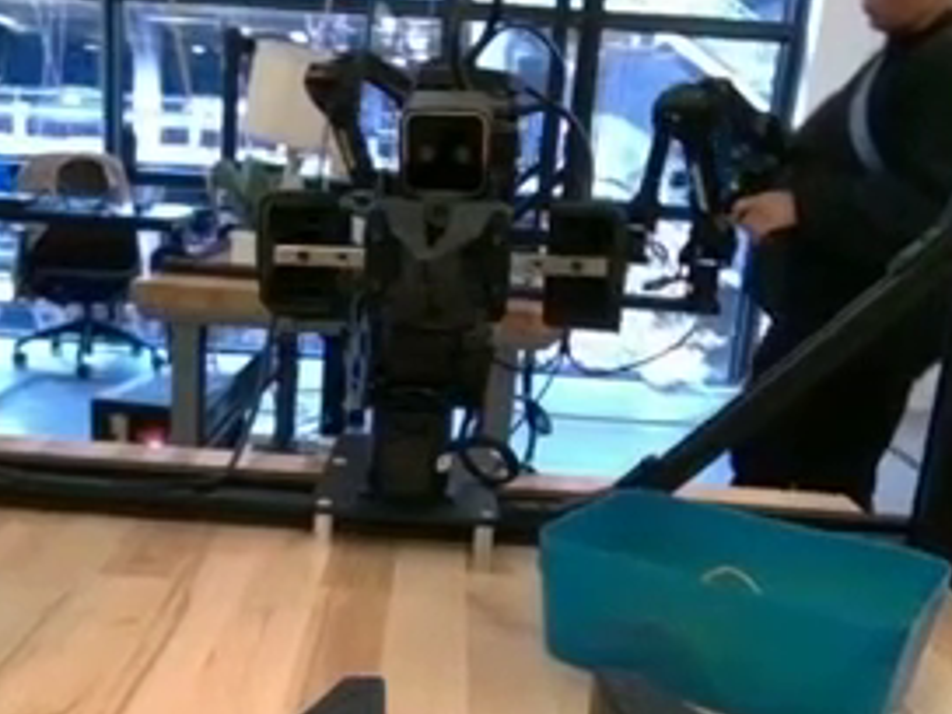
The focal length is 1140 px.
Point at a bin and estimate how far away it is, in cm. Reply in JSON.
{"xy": [740, 610], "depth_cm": 52.8}
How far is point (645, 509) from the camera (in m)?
0.67
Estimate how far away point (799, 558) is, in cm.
62.2
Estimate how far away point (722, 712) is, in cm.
54.6
